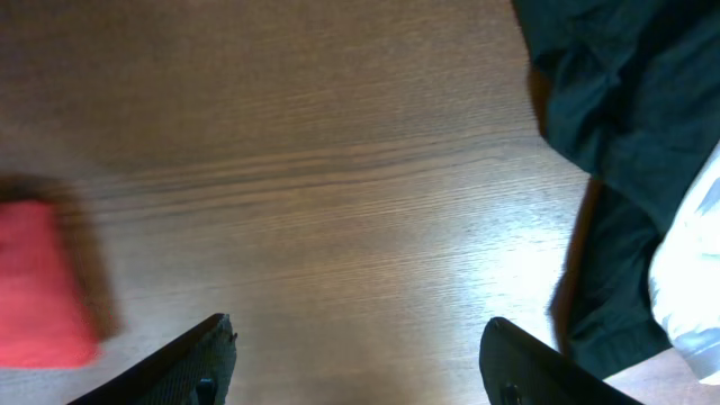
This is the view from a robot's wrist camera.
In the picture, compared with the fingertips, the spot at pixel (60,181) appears higher.
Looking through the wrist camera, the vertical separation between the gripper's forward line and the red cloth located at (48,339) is 154 millimetres down.
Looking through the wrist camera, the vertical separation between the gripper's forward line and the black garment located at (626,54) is 60 millimetres up.
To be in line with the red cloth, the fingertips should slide 253 millimetres to the left.
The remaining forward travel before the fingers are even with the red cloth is 148 millimetres.
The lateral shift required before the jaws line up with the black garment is 177 millimetres to the right.
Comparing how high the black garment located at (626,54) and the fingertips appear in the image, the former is higher.
